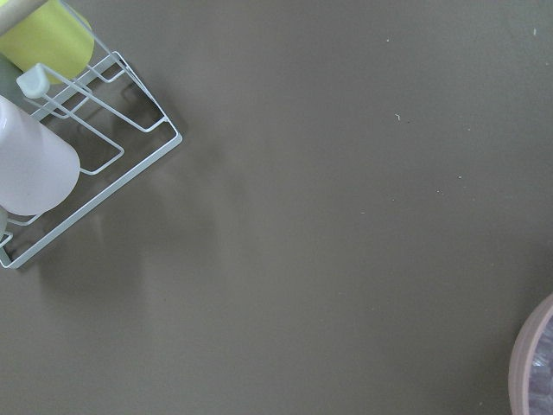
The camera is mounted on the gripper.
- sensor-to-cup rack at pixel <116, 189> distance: 42.4 centimetres
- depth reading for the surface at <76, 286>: 41.1 centimetres
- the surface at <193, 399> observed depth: 37.6 centimetres
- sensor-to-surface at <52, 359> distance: 39.9 centimetres
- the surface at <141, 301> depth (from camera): 40.0 centimetres
